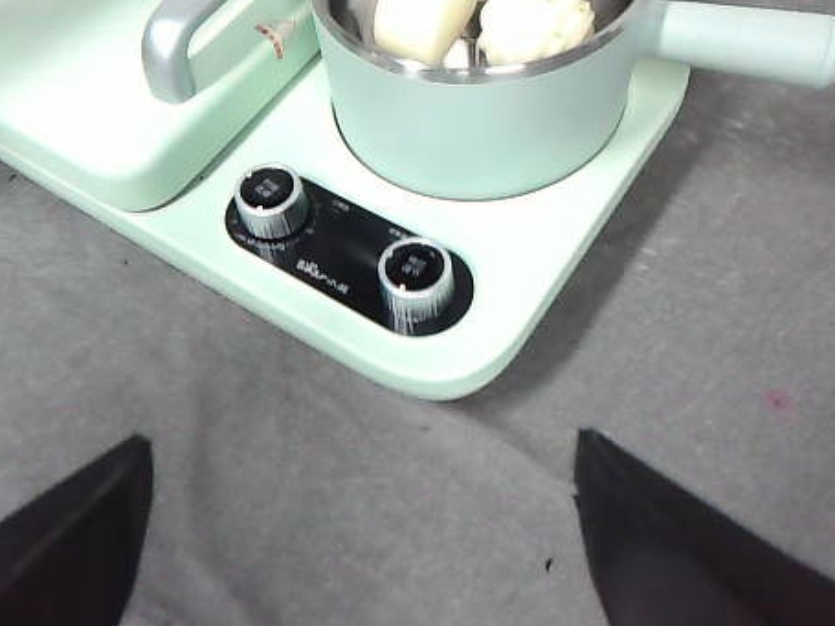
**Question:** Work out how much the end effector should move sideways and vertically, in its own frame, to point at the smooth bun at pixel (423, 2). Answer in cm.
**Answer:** Right by 3 cm, up by 4 cm

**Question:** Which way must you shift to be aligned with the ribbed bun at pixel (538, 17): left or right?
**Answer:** Right

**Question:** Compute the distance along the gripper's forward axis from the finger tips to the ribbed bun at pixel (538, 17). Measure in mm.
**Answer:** 280 mm

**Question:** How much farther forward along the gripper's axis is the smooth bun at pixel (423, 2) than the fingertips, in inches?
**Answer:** 12 in

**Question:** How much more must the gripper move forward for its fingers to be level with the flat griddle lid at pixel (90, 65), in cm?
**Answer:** 34 cm

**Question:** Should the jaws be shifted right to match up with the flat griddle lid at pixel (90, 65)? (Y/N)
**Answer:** N

